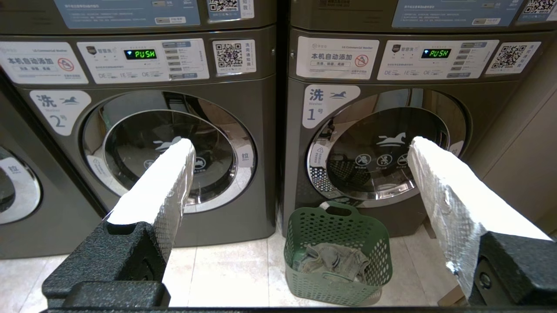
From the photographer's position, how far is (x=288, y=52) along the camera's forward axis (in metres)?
0.71

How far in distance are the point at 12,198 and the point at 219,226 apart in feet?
2.39

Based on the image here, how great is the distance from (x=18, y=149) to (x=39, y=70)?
0.34m

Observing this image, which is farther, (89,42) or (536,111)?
(536,111)

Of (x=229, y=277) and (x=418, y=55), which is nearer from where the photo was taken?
(x=418, y=55)

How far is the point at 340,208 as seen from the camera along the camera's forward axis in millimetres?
1094

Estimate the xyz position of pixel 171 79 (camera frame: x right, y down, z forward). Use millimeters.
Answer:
(-263, -192, 713)

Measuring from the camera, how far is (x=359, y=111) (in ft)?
2.65

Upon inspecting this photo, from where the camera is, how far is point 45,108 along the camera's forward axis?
0.75m

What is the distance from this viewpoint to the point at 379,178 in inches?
40.63

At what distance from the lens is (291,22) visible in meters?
0.65

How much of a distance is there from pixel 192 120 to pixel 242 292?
772mm

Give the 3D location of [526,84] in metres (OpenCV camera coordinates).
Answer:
(0.722, -0.207, 0.804)

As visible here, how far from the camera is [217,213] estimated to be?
3.752ft

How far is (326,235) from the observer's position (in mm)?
1208

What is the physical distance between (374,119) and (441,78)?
0.663 feet

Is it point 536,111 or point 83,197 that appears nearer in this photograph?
point 536,111
